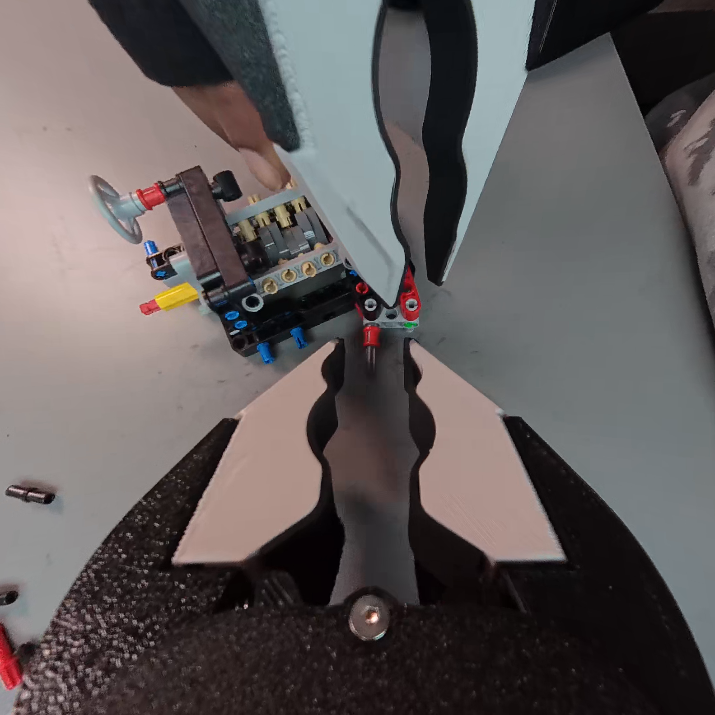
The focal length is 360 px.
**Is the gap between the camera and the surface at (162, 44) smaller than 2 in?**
nope

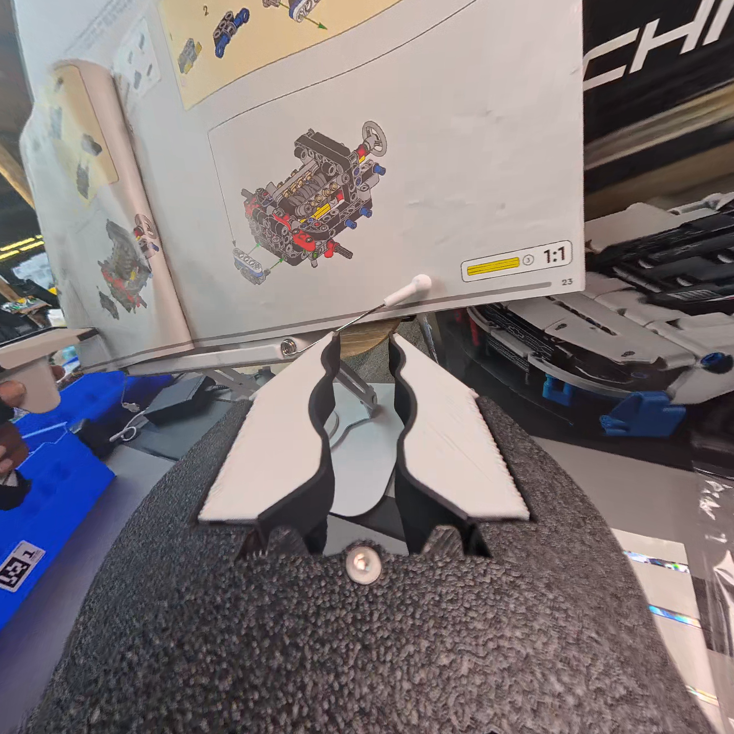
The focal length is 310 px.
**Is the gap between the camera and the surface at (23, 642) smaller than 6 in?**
nope

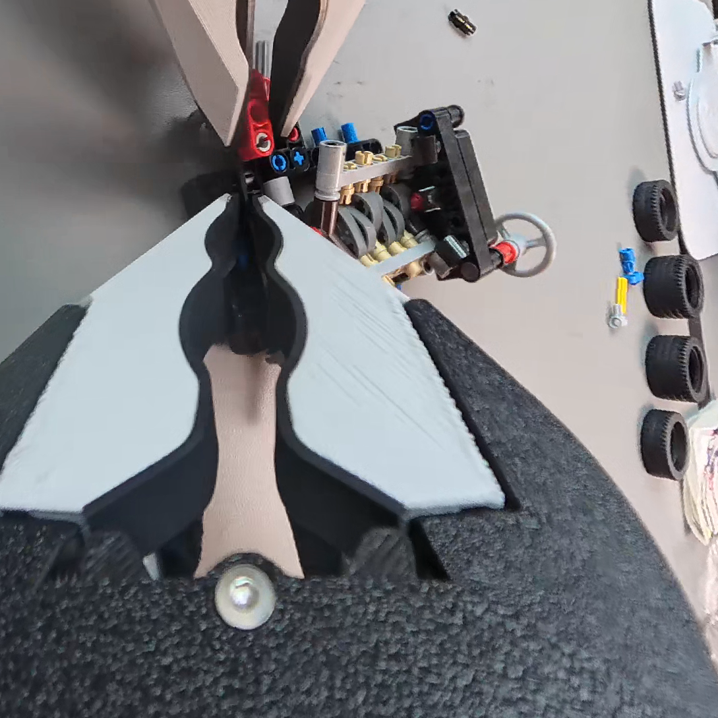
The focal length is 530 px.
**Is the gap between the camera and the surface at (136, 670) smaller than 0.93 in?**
nope

